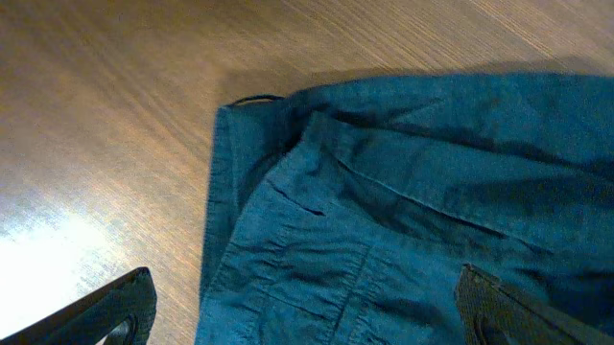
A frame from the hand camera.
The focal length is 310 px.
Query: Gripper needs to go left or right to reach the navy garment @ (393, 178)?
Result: right
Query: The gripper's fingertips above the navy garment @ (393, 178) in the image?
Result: no
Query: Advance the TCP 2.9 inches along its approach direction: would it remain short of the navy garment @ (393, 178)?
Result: yes
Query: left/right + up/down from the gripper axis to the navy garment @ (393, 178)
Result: right by 3.0 inches and down by 2.1 inches
